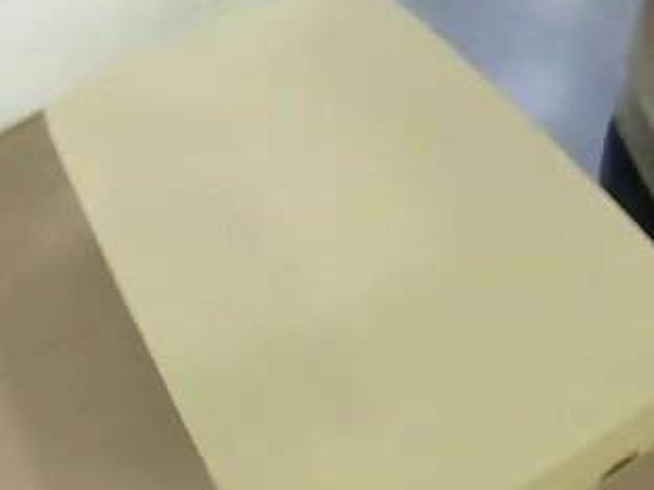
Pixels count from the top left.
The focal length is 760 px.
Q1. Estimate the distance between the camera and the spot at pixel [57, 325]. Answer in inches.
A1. 19.8 in

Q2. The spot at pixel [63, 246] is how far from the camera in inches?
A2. 21.5 in

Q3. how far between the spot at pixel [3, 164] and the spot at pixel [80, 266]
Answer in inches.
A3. 6.5 in

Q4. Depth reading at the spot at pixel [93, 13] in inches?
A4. 21.9 in

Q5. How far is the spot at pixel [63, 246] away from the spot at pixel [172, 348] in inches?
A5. 10.6 in

